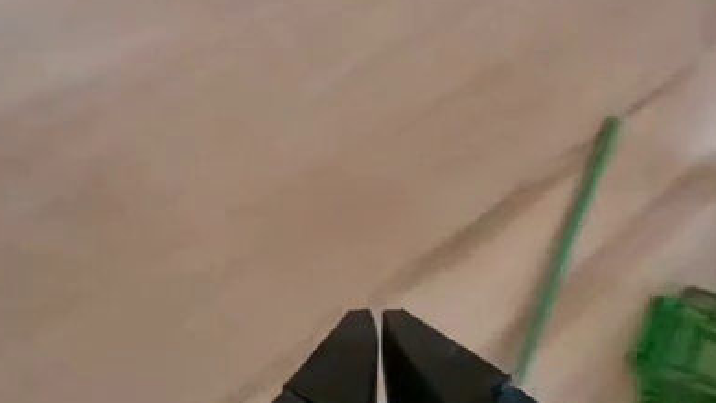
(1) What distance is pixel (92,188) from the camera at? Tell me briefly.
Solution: Looks like 14.2 cm.
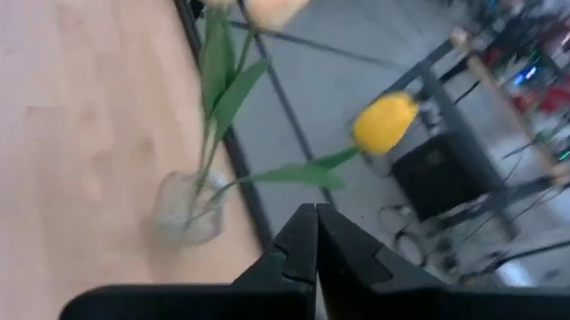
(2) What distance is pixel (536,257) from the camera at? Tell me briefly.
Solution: Looks like 260.7 cm.
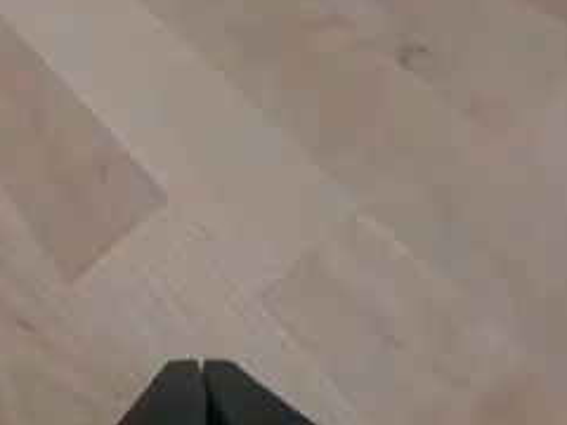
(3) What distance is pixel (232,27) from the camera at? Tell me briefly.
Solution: Looks like 30.9 cm.
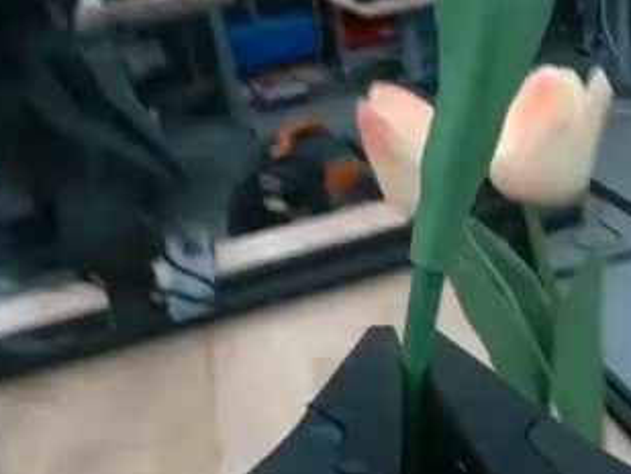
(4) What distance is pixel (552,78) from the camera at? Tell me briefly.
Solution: Looks like 21.2 cm.
